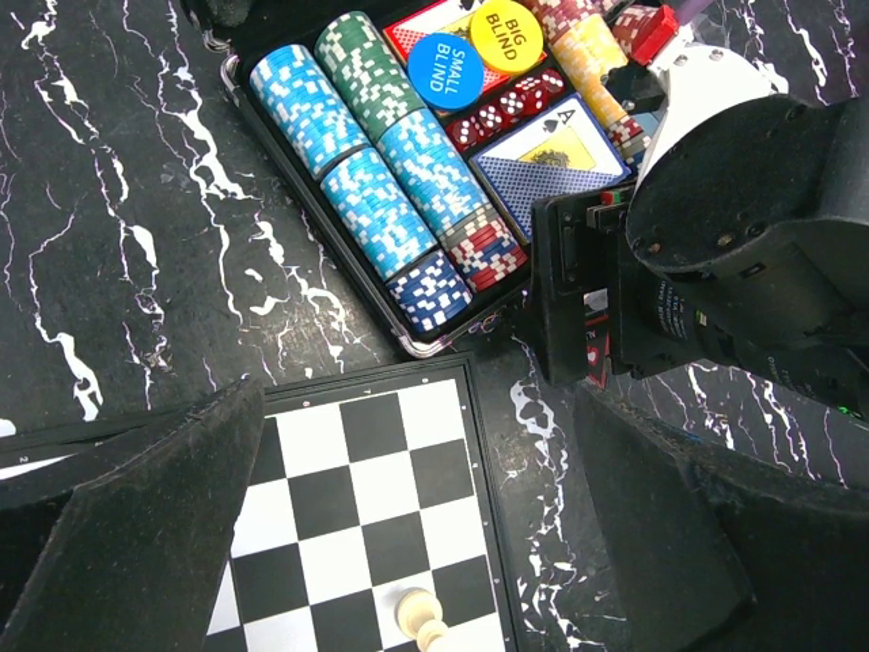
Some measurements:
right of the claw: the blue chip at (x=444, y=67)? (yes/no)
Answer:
Yes
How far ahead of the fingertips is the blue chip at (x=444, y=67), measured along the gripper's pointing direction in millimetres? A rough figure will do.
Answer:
256
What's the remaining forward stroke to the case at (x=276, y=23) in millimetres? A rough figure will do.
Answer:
245
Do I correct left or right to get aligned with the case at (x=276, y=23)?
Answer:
left
